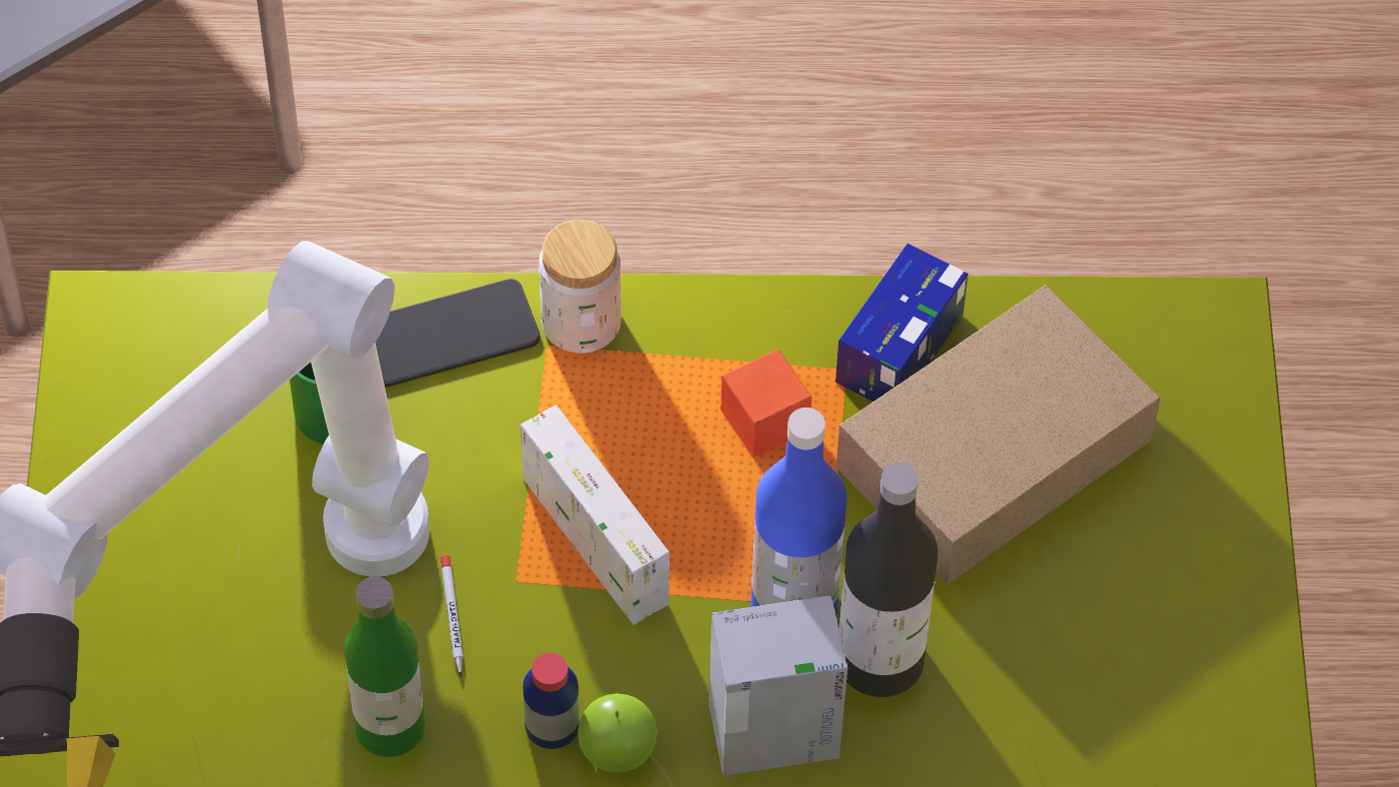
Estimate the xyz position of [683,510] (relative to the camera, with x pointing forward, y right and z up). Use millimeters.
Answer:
(3436, -15, -104)

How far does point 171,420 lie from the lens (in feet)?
9.92

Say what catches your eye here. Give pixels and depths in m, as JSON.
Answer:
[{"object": "box", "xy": [776, 685], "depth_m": 3.173}]

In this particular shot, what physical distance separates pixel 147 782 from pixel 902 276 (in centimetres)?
81.0

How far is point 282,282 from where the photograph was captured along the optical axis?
9.967 feet

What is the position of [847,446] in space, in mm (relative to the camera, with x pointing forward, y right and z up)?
(3413, 131, -47)

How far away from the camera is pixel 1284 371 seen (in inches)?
174.38

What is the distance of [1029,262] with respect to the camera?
4.51 meters

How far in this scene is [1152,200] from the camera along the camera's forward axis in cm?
455.6

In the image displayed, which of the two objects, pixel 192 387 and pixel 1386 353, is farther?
pixel 1386 353

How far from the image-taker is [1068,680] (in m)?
3.35

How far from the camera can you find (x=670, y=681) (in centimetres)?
334.4

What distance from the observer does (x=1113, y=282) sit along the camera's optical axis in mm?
3574

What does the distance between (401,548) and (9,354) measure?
1.19 meters

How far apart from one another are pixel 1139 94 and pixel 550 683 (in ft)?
5.47

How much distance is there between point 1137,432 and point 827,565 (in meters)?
0.35

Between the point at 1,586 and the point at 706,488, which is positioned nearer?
the point at 706,488

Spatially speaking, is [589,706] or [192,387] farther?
[589,706]
